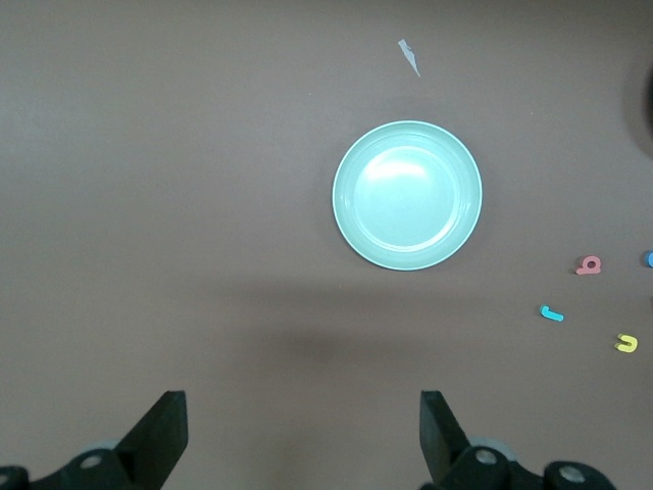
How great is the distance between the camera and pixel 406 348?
0.572 m

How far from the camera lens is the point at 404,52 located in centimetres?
52.7

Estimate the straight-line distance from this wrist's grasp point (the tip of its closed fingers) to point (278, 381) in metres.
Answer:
0.447

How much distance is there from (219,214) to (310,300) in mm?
178

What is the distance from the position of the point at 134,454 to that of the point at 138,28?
0.597 meters

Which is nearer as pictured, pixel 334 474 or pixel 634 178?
pixel 634 178

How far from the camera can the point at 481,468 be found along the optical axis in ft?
0.327

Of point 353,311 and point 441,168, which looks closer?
point 441,168

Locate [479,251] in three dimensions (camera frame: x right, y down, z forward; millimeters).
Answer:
(209, 3, 552)

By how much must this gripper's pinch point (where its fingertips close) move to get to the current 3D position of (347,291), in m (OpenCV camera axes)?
(0.036, -0.002, 0.402)

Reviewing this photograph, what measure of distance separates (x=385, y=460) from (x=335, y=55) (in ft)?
1.931

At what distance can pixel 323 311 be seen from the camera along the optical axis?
0.571 meters

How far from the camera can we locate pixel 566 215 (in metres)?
0.542

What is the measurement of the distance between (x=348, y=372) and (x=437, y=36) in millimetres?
481

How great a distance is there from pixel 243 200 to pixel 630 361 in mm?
597

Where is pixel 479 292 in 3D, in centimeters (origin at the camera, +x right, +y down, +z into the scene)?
(21.1, 6.1, 55.9)

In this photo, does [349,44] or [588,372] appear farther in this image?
[588,372]

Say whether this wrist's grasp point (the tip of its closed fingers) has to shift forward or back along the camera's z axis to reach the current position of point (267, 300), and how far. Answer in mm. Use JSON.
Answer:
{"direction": "forward", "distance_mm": 409}

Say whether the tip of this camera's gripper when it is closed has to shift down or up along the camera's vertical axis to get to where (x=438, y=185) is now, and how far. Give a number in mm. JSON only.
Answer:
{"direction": "up", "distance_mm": 149}

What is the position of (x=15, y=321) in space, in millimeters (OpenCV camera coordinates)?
(-476, 109, 594)

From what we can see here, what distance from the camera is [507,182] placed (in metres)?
0.540

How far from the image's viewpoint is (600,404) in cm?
56.9

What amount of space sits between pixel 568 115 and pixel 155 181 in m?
0.577

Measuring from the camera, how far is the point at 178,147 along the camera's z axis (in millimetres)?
555

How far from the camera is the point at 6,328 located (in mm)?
596
